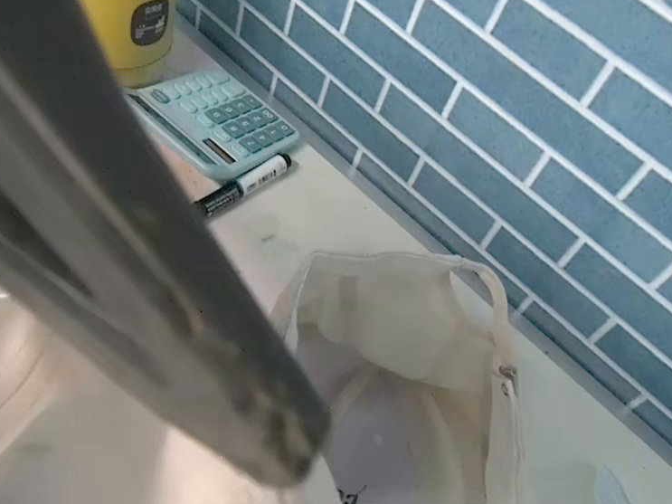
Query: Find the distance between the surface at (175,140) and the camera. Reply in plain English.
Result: 21 in from the camera.
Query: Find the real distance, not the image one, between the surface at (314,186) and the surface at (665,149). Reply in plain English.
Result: roughly 12 in
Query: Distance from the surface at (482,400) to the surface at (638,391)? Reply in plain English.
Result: 8 in or so.
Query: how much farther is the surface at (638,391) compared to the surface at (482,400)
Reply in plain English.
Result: It's 5 in deeper.
